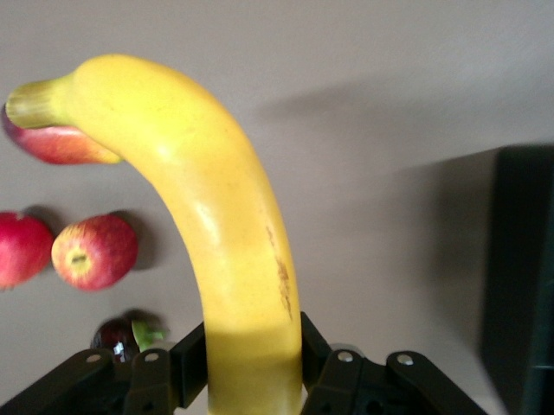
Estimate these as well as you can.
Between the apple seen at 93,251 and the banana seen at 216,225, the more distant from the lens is the apple.
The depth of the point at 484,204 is 30 centimeters.
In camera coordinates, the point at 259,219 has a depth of 11 centimeters.
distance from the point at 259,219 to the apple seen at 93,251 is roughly 26 centimeters
